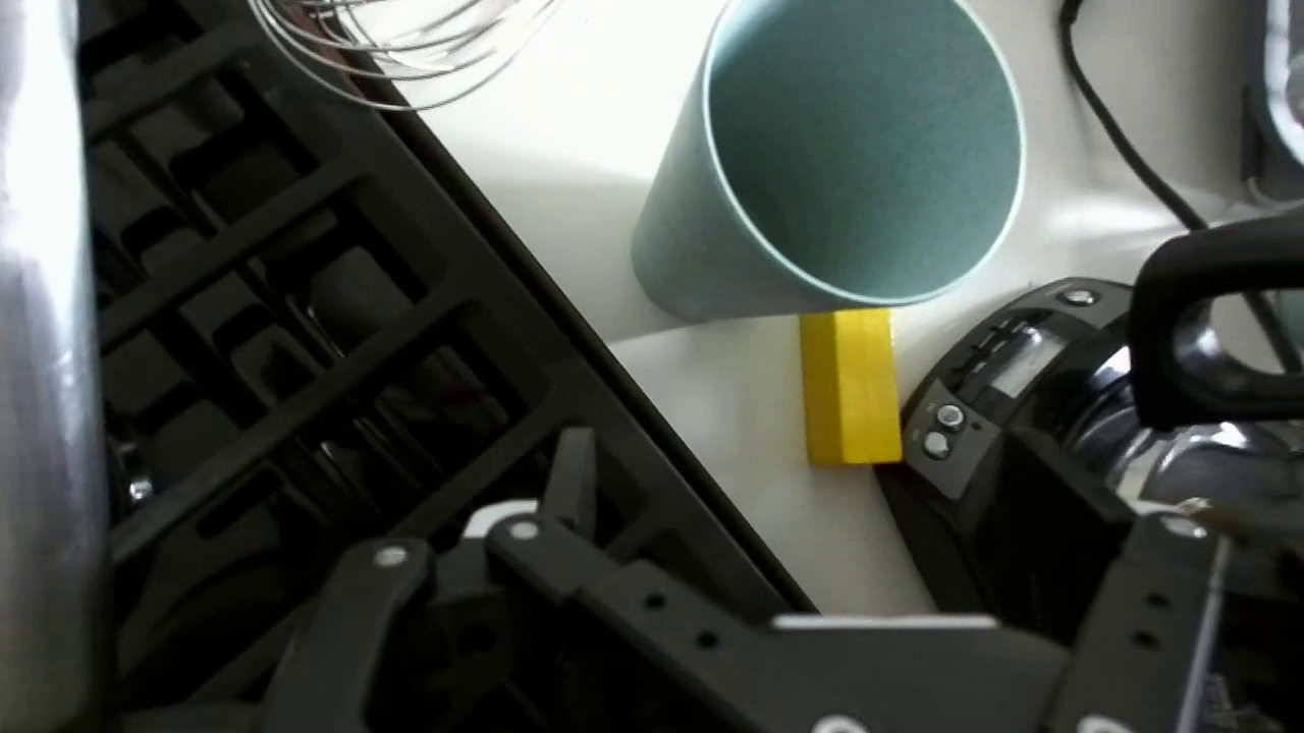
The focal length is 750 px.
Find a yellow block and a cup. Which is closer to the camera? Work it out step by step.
Yellow block: pixel (855, 387), depth ≈ 29.2 cm
Cup: pixel (835, 162), depth ≈ 22.8 cm
Compare the depths: 22.8 < 29.2
Closer: cup
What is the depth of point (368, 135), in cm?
24.2
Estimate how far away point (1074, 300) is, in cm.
31.8
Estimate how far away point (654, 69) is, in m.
0.306
